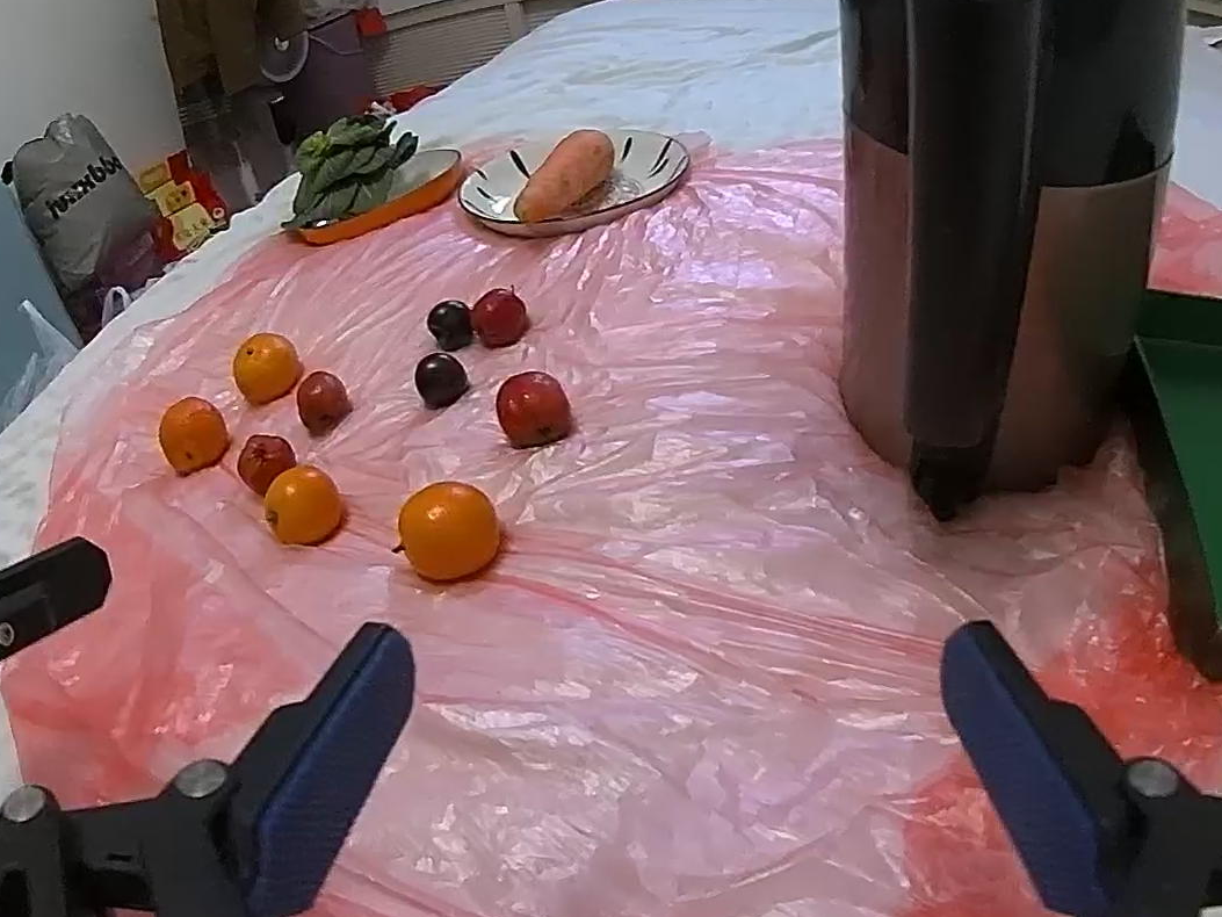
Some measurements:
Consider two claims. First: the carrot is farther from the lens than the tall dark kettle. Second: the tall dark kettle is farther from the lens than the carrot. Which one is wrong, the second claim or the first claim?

the second claim

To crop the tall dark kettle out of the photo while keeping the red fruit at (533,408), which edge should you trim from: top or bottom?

top

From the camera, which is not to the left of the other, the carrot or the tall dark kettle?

the tall dark kettle

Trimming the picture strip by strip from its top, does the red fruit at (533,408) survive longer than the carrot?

yes

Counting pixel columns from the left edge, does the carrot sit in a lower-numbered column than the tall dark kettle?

yes

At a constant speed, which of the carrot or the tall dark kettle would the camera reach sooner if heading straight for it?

the tall dark kettle

